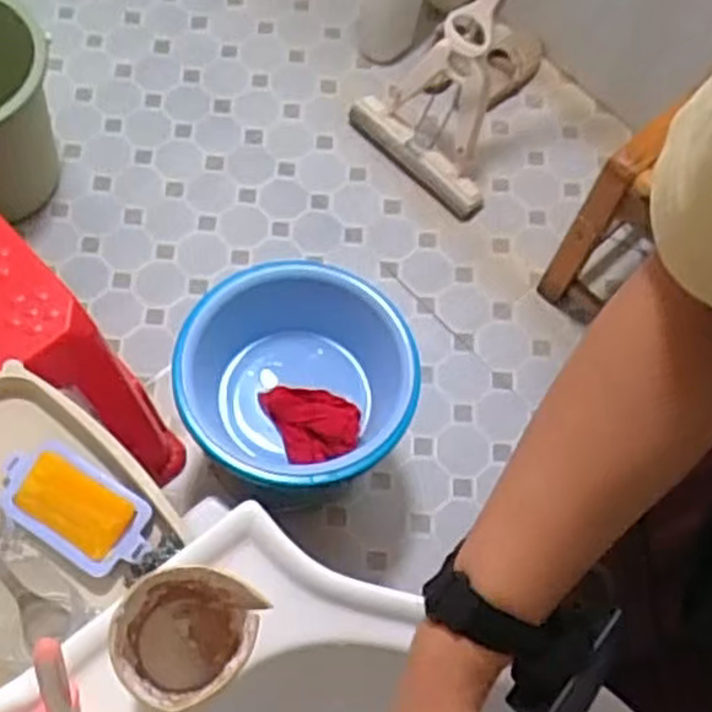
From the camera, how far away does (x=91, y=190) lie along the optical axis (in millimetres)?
1538

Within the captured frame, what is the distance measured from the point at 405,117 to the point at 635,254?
19.32 inches

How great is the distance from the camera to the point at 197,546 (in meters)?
0.505

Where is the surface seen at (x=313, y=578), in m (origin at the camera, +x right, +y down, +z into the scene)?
(-0.027, 0.141, 0.510)

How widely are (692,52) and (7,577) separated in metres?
1.557

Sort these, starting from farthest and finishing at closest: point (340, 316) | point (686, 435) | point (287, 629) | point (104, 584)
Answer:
point (340, 316) > point (104, 584) > point (287, 629) > point (686, 435)

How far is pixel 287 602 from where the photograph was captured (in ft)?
1.652

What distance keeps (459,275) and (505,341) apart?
0.508ft

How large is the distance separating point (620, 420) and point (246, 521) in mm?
235

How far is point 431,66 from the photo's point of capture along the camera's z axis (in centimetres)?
159.7

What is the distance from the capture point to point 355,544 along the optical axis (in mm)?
1309

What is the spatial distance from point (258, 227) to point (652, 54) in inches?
30.91

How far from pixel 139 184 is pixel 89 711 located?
48.80 inches

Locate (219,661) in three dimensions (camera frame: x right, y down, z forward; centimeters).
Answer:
(-8.3, 18.4, 47.7)

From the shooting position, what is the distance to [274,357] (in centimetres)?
121.6

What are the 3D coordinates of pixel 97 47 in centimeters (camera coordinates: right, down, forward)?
(-51.1, -59.3, 169.1)

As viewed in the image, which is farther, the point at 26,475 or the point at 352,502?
the point at 352,502

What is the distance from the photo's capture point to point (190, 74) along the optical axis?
1662 millimetres

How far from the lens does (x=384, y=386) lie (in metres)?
1.245

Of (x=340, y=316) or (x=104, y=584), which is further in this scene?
(x=340, y=316)

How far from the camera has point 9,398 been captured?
2.525ft

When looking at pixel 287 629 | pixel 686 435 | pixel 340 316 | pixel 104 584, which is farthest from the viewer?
pixel 340 316
